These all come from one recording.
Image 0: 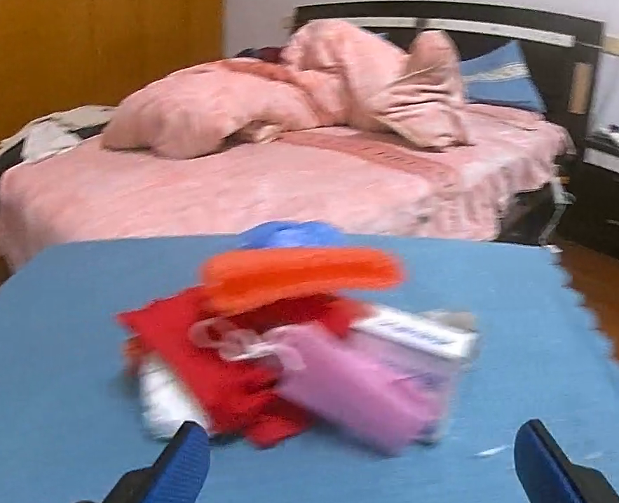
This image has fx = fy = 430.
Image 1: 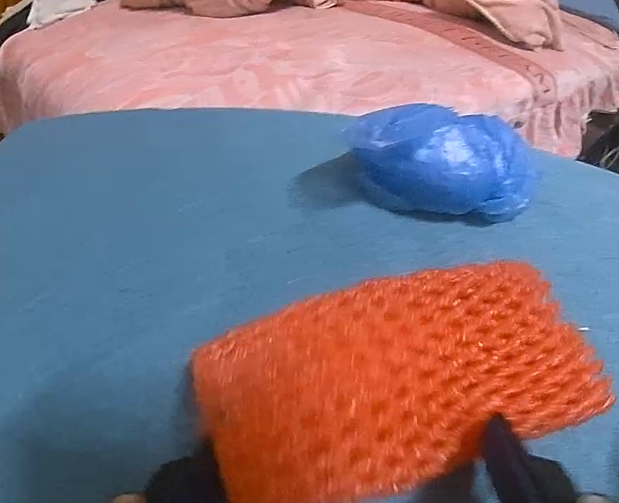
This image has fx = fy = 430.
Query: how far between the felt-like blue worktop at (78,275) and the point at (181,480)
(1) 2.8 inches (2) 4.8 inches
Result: 2
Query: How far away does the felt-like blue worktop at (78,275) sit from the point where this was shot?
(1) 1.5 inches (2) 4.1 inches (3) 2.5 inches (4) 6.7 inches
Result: 4
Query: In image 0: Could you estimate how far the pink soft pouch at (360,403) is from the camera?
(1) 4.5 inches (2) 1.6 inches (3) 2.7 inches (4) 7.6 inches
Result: 4
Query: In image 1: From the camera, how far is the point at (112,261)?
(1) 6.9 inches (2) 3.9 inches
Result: 1
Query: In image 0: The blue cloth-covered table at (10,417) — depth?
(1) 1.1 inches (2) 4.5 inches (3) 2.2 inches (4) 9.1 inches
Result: 4
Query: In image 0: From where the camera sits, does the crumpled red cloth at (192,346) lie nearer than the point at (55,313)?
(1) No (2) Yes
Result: 2
